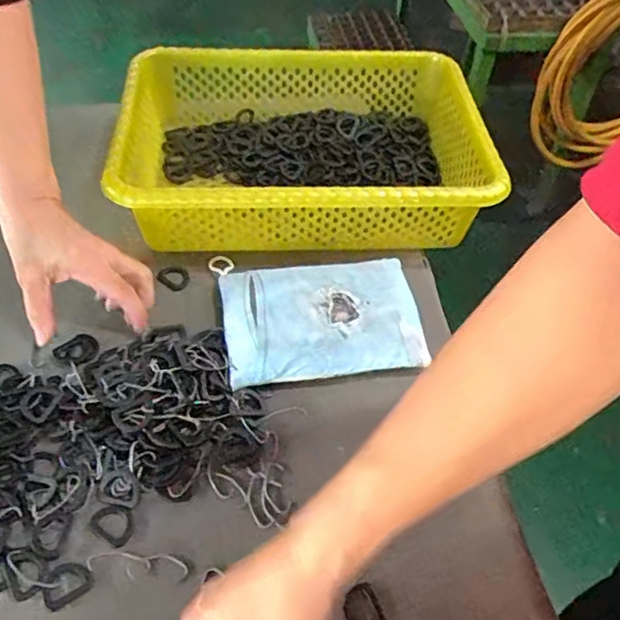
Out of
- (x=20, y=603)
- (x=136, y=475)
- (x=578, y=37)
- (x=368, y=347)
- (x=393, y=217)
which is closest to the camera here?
(x=20, y=603)

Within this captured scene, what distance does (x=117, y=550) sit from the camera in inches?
15.35

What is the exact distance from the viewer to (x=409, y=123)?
70.3 centimetres

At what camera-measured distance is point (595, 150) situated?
1.428 m

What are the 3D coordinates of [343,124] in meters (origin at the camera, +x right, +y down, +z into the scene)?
(0.039, -0.215, 0.694)

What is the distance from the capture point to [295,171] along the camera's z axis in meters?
0.641

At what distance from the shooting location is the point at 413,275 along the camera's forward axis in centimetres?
58.7

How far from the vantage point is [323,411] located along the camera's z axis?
0.467 meters

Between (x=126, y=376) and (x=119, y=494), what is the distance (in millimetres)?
88

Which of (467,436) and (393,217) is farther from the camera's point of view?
(393,217)

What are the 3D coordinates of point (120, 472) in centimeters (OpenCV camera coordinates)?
(-13.3, 11.4, 41.9)

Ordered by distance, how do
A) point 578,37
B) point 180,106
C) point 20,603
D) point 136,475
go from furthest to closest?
point 578,37
point 180,106
point 136,475
point 20,603

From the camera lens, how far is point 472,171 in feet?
1.947

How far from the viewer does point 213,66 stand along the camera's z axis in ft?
2.189

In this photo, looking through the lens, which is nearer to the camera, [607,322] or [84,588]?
[607,322]

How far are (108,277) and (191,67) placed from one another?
302 mm

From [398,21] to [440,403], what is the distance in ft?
6.312

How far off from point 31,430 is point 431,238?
384mm

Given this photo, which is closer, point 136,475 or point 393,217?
point 136,475

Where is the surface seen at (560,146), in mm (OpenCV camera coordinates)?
(590, -385, 1410)

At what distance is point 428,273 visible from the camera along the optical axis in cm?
59.1

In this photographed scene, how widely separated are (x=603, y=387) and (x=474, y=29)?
112.5 cm

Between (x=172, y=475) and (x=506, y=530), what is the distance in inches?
9.03
